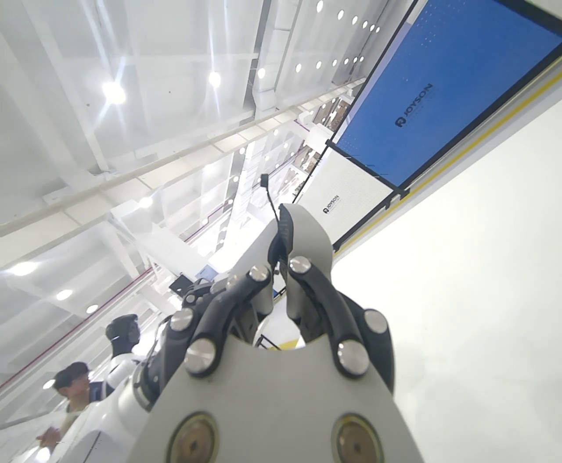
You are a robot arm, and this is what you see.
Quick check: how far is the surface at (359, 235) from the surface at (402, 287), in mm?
2576

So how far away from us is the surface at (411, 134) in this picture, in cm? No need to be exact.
208

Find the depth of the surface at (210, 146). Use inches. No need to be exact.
324

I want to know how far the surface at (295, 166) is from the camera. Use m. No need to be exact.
10.87

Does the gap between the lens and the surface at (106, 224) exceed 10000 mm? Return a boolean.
false

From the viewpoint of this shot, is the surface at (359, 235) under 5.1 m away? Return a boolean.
true

